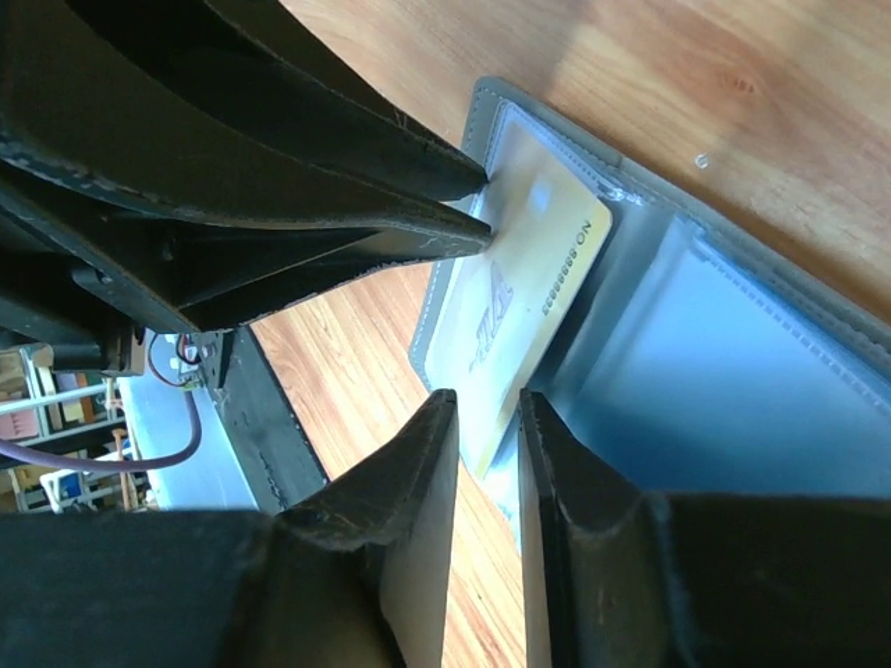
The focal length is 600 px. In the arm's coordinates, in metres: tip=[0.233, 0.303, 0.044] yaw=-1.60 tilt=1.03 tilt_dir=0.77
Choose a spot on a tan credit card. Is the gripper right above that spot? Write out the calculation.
Tan credit card: pixel (514, 284)
Where the gripper would land: (552, 377)
Offset right in the image ≈ -0.002 m
Offset up in the image ≈ 0.028 m
Image right, in the arm's axes = (cos(yaw), sin(yaw)) = (cos(-1.60), sin(-1.60)) = (-0.029, -1.000)
Image up, in the arm's axes = (-sin(yaw), cos(yaw)) = (1.000, -0.029)
Move = offset right × image right + offset up × image up = -0.002 × (-0.029, -1.000) + 0.028 × (1.000, -0.029) = (0.028, 0.001) m
Target = tip + move = (0.233, 0.303) + (0.028, 0.001) = (0.261, 0.304) m
Length of the move = √(0.028² + 0.001²) = 0.028 m
Lined up (within 0.02 m)? 0.028 ≥ 0.02, so no
